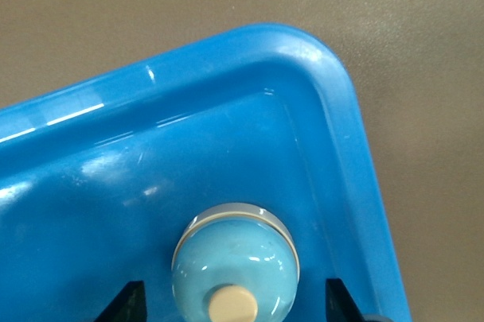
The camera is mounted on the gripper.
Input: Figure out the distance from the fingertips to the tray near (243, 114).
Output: 9.0 cm
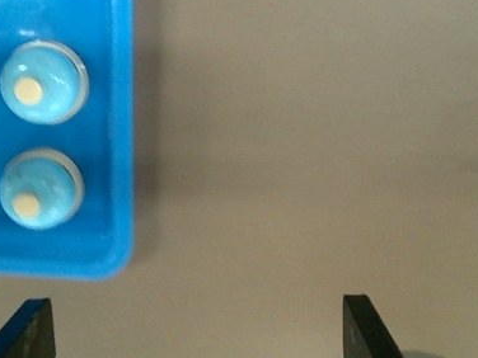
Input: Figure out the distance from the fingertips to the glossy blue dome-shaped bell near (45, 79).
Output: 24.2 cm
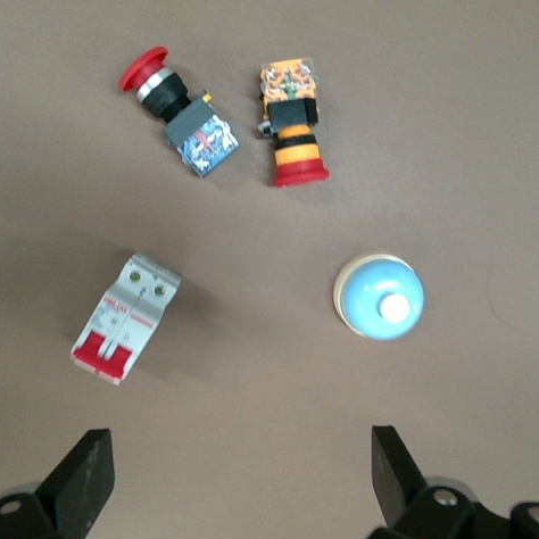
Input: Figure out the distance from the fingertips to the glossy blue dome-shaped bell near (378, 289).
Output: 17.1 cm
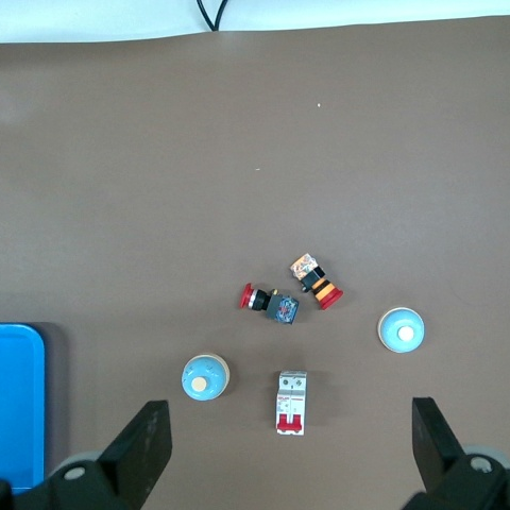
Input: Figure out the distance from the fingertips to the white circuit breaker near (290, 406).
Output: 38.3 cm
